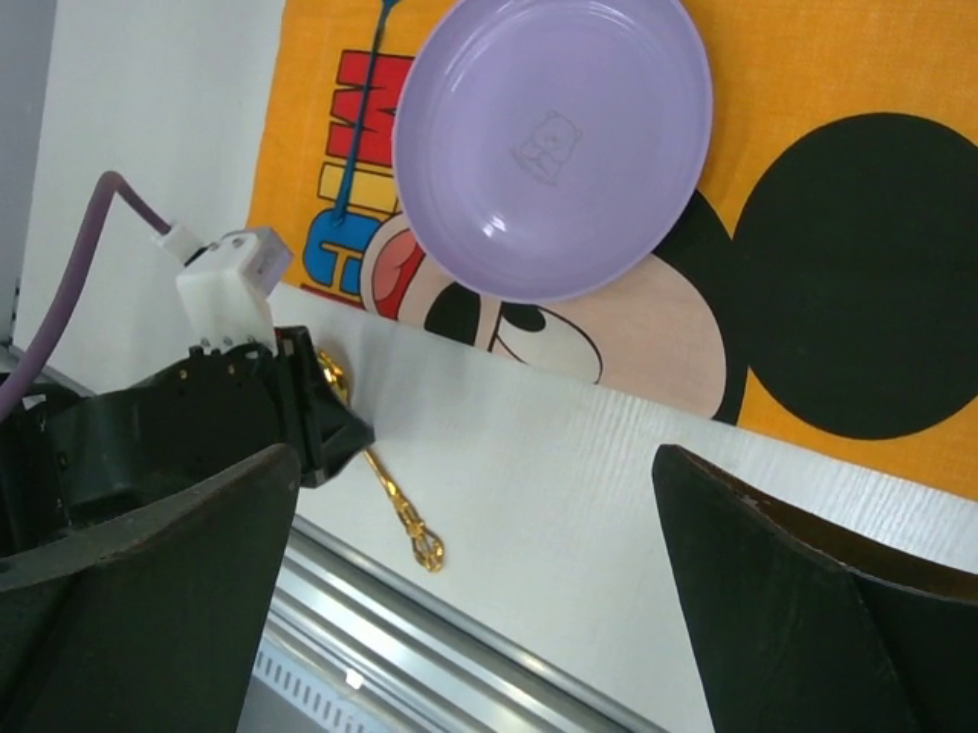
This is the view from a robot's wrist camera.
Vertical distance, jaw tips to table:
23.3 cm
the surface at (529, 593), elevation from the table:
0.0 cm
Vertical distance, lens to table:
36.5 cm
